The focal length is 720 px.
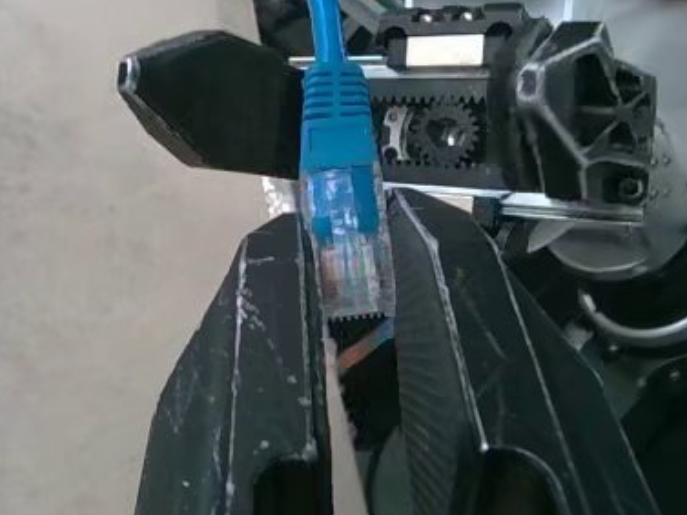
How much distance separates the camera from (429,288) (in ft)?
0.253

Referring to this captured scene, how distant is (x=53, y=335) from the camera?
0.238 meters

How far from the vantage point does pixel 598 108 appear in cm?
14.5

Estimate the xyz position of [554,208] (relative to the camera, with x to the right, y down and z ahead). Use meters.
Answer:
(0.043, -0.010, 0.149)

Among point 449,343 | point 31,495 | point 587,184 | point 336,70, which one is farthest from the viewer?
point 31,495

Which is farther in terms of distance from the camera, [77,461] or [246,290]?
[77,461]

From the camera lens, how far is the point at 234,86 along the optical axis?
14.2 centimetres

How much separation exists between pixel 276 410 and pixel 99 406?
0.184 m

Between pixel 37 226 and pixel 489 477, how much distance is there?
24.5 cm

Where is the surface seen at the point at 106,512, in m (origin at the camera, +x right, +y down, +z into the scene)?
(-0.068, 0.073, 0.206)

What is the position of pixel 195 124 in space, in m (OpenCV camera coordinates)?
(-0.028, -0.026, 0.135)

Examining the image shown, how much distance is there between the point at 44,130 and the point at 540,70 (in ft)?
0.802

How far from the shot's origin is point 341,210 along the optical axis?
0.100 meters

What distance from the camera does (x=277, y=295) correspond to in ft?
0.252

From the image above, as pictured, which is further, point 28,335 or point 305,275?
point 28,335

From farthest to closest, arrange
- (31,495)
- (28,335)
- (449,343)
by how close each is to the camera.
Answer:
(28,335) → (31,495) → (449,343)

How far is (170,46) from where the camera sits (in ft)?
0.422

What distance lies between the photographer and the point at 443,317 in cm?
7.2

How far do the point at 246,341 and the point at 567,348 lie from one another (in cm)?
3.1

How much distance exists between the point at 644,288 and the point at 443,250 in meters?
0.246

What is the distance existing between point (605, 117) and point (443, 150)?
0.035 metres

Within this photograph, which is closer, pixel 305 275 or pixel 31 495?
pixel 305 275

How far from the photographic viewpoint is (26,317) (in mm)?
235
